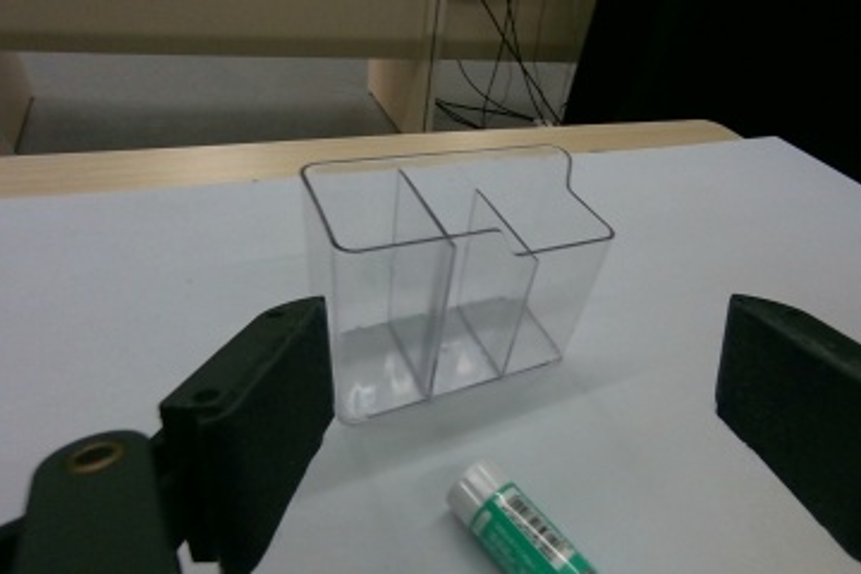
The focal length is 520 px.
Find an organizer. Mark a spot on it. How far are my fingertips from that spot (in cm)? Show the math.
Where the fingertips would meet: at (529, 321), depth ≈ 11.4 cm
Organizer: at (458, 242), depth ≈ 19.1 cm
Ahead = object depth - fingertip depth = 19.1 - 11.4 = 7.7 cm
Right of the fingertips ≈ -2.0 cm
Down from the fingertips ≈ -2.4 cm
Straight-line distance = √(ahead² + right² + down²) = √(7.7² + (-2.0)² + (-2.4)²) = 8.3 cm
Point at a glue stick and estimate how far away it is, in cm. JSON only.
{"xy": [524, 544], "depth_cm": 18.4}
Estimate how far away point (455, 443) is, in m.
0.237
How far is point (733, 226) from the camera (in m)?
0.445
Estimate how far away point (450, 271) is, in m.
0.200
